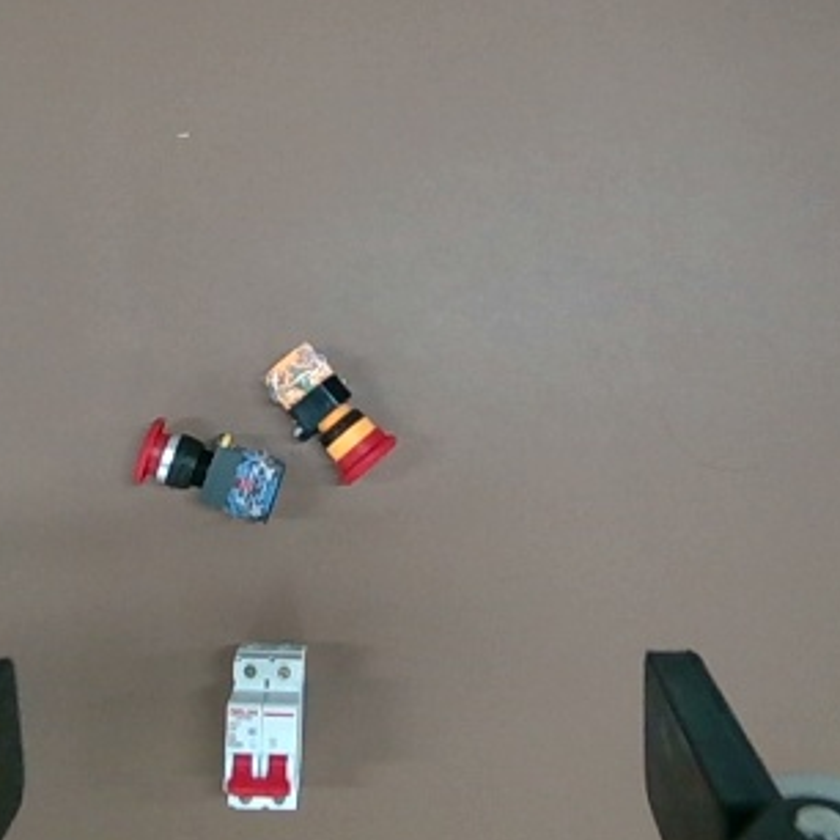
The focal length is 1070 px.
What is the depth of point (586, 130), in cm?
62.5
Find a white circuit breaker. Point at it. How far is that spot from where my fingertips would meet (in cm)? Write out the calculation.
Where the fingertips would meet: at (331, 673), depth ≈ 16.4 cm
White circuit breaker: at (264, 720), depth ≈ 52.8 cm
Ahead = object depth − fingertip depth = 52.8 − 16.4 = 36.4 cm
Right of the fingertips ≈ -5.7 cm
Down from the fingertips ≈ 15.7 cm
Straight-line distance = √(ahead² + right² + down²) = √(36.4² + (-5.7)² + 15.7²) = 40.0 cm
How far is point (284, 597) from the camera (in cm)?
59.6
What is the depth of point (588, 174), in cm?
62.3
